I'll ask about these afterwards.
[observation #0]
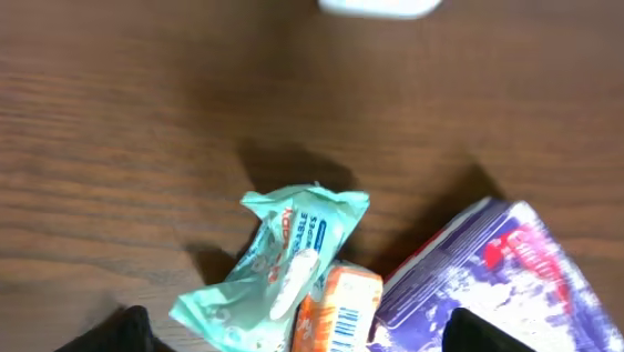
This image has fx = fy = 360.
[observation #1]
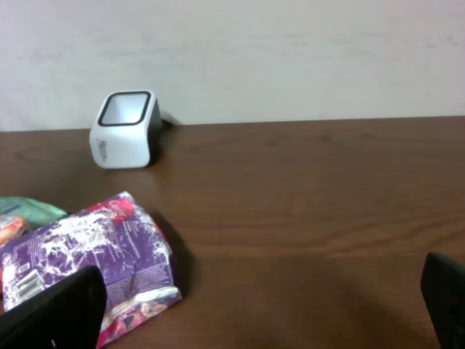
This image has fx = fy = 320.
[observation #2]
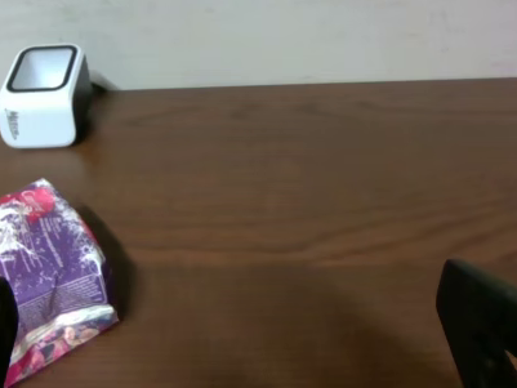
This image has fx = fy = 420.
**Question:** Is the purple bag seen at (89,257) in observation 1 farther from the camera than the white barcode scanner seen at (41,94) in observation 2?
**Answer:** no

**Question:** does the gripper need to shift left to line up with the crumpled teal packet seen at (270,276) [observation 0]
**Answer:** yes

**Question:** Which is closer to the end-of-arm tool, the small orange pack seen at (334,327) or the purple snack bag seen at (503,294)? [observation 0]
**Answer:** the small orange pack

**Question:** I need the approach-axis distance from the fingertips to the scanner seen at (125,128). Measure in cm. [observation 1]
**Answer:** around 35.9 centimetres

